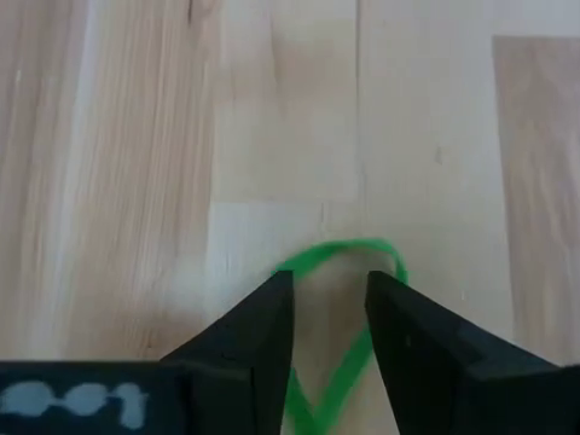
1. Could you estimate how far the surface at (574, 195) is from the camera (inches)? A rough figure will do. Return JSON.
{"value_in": 5}
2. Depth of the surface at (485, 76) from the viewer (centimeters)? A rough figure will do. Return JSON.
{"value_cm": 12}
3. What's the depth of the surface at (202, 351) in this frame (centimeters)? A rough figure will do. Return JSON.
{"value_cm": 6}
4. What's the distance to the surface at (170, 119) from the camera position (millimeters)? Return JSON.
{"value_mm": 121}
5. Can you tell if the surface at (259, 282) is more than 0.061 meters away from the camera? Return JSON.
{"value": true}
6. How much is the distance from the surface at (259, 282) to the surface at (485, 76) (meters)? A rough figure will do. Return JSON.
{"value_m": 0.09}
